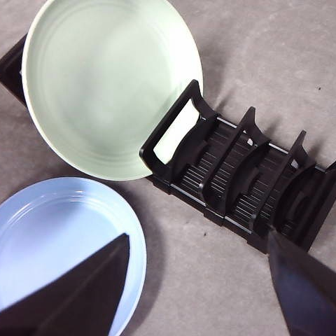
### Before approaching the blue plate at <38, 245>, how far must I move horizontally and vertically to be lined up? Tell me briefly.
0.180 m left and 0.141 m down in the tool frame.

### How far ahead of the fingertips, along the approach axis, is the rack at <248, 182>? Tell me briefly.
Estimated 0.220 m.

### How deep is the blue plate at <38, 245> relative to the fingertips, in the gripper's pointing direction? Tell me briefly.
The blue plate at <38, 245>: 0.200 m.

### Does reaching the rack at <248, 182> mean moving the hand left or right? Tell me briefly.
Right, no doubt.

